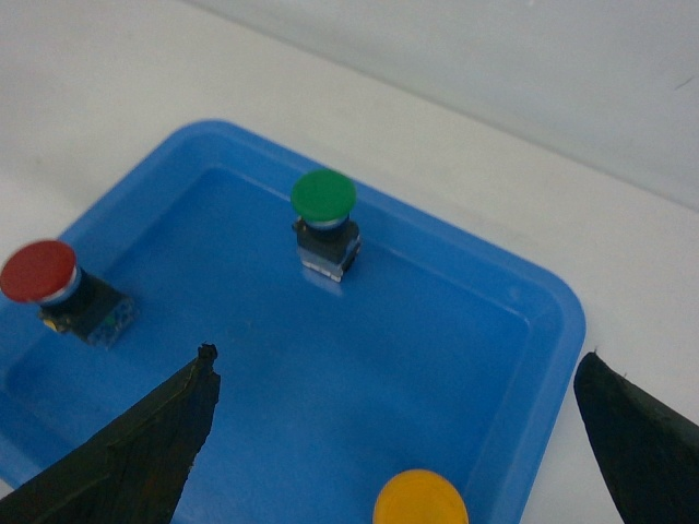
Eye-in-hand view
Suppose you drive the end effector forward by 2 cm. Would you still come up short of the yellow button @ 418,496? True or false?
True
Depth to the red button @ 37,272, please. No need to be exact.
~23 cm
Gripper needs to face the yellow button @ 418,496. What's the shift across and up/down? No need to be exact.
Right 2 cm, then down 10 cm
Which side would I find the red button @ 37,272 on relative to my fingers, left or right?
Left
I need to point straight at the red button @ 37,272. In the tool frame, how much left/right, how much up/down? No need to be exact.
Left 18 cm, then down 4 cm
